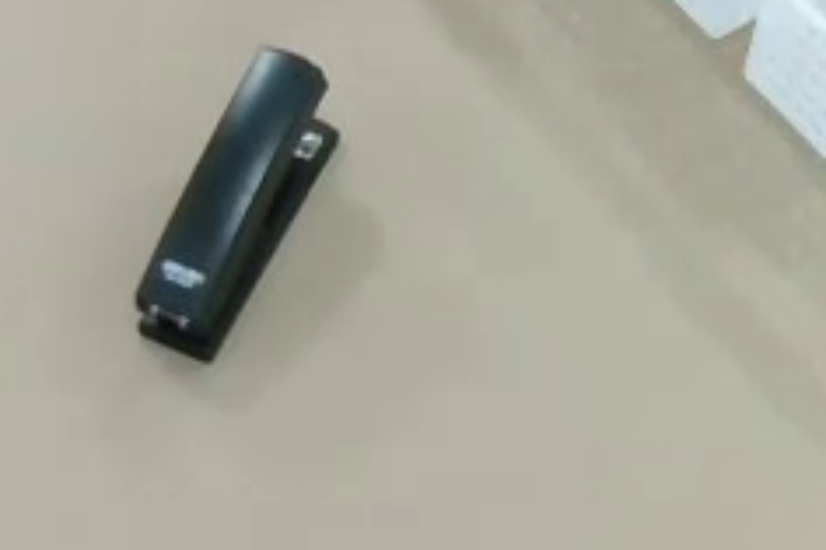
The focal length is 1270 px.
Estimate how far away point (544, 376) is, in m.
0.499
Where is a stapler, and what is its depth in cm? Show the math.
Pixel: (236, 194)
Opposite edges: (170, 348), (312, 63)
Size in the image = sqrt((312 - 170)**2 + (348 - 63)**2) = 318 px
Physical size ~ 12.2 cm
Distance from the camera = focal length * physical size / size in the image = 1270 * 12.2 / 318 = 48.7 cm
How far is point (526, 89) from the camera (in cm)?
56.6
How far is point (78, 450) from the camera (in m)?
0.455
